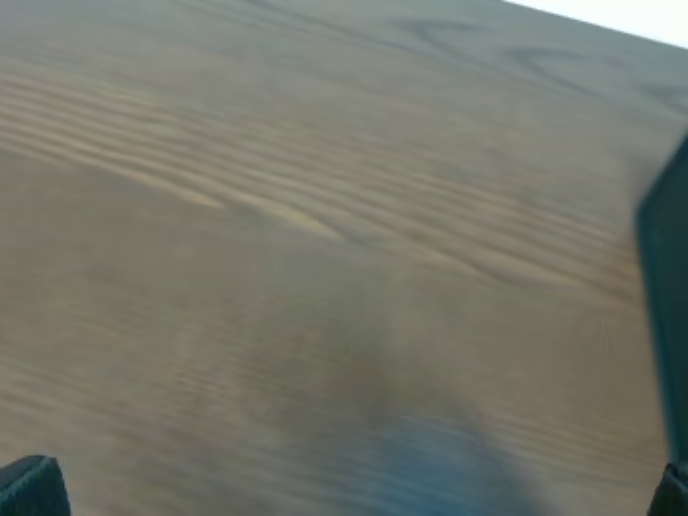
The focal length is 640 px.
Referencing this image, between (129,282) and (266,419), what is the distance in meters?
0.090

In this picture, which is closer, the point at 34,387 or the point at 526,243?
the point at 34,387

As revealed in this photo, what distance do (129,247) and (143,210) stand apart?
0.025m

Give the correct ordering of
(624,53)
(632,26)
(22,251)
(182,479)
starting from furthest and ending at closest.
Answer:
(632,26)
(624,53)
(22,251)
(182,479)

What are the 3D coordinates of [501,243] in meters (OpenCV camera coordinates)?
(0.084, -0.008, 0.340)

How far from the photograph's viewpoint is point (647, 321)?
0.317 meters

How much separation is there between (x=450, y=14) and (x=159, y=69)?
0.256 metres

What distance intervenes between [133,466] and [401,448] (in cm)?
10.0

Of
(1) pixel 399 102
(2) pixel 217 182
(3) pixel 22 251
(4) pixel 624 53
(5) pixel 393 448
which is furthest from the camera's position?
(4) pixel 624 53

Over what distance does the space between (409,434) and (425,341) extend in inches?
1.92

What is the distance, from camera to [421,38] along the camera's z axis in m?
0.489

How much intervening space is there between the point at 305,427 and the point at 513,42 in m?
0.389

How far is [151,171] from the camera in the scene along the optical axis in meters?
0.334

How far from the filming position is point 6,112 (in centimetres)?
34.7

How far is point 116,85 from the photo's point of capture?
0.382m

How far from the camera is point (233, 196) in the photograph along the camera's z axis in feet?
1.083

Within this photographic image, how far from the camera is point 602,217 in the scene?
370 millimetres

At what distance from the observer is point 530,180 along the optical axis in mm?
383

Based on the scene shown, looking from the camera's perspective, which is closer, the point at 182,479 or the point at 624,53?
the point at 182,479

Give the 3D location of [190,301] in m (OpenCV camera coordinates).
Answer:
(-0.067, 0.019, 0.279)

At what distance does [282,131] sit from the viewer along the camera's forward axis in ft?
1.234

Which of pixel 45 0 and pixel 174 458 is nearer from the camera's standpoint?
pixel 174 458

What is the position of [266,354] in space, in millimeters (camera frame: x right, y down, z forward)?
(-32, 41, 266)
